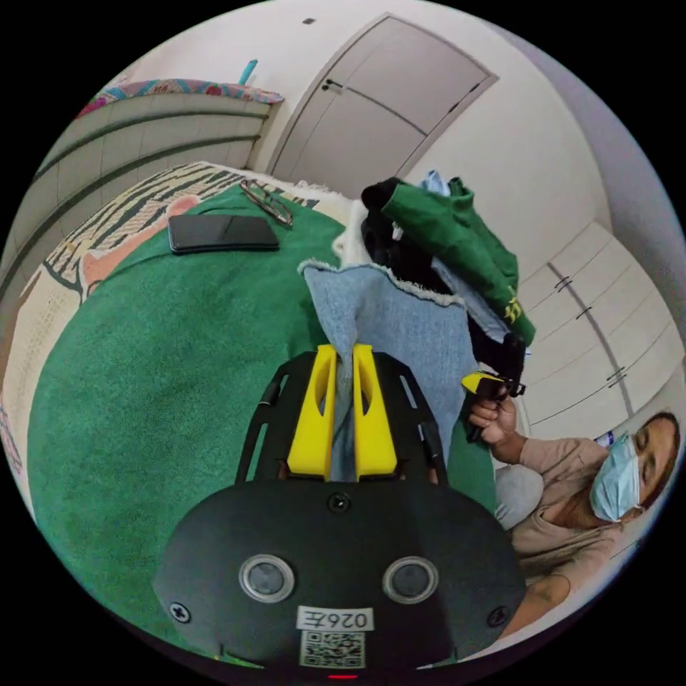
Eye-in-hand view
am i right that the spot at pixel (426, 267) is further from camera than the spot at pixel (190, 328)
(yes/no)
=> Yes.
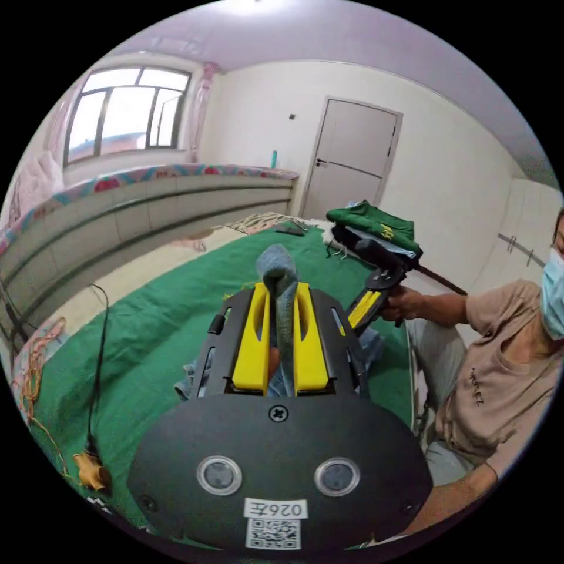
am i right that the spot at pixel (261, 232) is further from camera than the spot at pixel (228, 157)
(yes/no)
=> No.
